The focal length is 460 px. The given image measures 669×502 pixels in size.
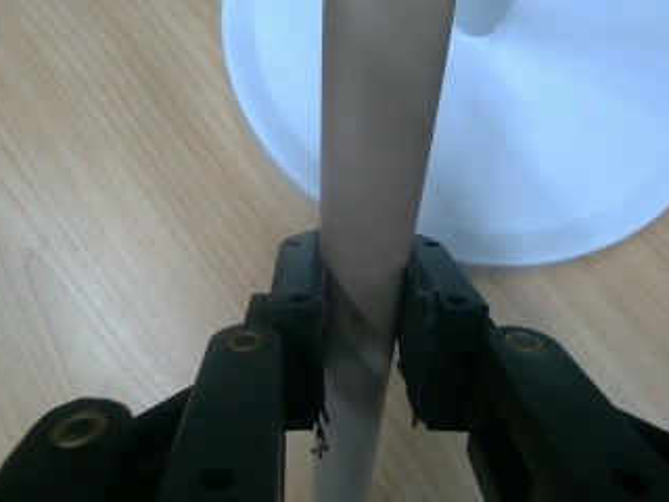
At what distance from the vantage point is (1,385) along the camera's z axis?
0.154 meters

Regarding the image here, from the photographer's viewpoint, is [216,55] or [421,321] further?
[216,55]

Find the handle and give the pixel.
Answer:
[373,210]

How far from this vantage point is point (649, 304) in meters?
0.179

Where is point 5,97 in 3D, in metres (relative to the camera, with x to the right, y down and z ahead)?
(-0.135, -0.063, 0.178)

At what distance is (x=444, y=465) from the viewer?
6.31 inches

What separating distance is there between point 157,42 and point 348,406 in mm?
170

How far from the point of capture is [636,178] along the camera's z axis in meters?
0.179

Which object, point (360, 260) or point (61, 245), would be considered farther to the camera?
point (61, 245)

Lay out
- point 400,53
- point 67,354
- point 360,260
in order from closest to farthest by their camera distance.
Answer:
point 400,53 < point 360,260 < point 67,354

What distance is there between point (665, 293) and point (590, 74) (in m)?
0.092

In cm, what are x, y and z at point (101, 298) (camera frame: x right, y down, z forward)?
(-8.6, 1.7, 16.3)

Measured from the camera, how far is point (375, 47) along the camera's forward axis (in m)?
0.062

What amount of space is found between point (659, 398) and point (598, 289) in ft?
0.143

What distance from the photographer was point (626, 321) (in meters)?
0.177

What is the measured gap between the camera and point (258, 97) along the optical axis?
175 millimetres

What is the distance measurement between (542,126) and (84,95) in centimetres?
18.5

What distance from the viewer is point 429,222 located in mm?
170
